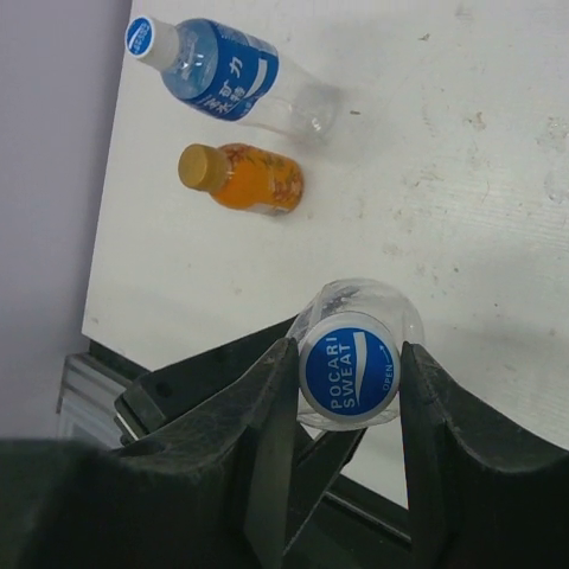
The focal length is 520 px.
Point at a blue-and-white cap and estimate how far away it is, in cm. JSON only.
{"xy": [350, 360], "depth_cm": 14.0}
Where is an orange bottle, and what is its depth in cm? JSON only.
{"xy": [253, 178], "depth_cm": 47.5}
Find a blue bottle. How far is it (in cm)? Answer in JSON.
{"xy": [228, 76], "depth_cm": 38.5}
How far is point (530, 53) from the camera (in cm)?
41.4
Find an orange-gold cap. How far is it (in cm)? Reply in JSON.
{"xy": [204, 166], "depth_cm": 44.0}
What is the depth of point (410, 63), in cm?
47.0
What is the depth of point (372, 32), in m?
0.49
